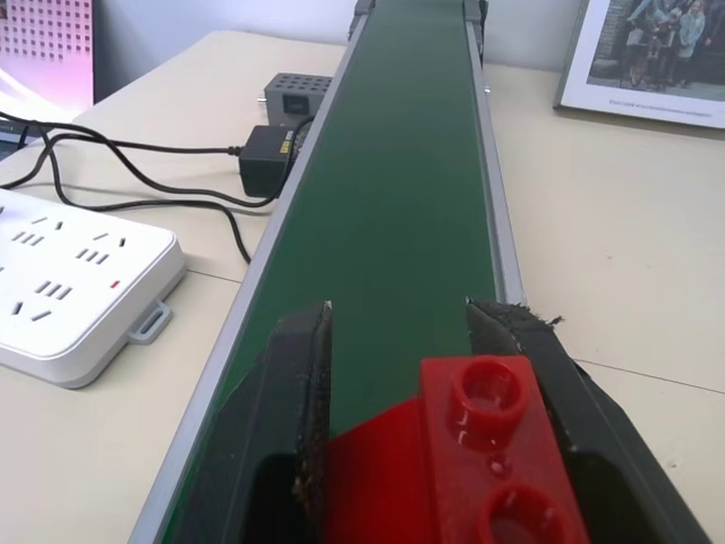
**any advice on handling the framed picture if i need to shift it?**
hold it by the frame with both hands and keep your fingers off the picture.

**Any idea how far point column 682, row 398 is from the conveyor located at column 392, row 204? Roughly is fine.**
0.17 m

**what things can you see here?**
there's a red block in a black gripper, a green conveyor belt, a white power strip, black cables, a black adapter, a grey metal box and a framed photo.

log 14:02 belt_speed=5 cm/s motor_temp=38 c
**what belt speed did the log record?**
5 cm/s

**how far point column 436, row 49 from point column 548, row 469
Roughly is fine.**
0.37 m

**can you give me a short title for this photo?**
gripper above a green conveyor belt

**I'd like to know the distance between the block located at column 477, row 465 and point column 503, row 300. Roughly is fine.**
0.11 m

**Depth reading at point column 548, row 469? Roughly is fine.**
0.06 m

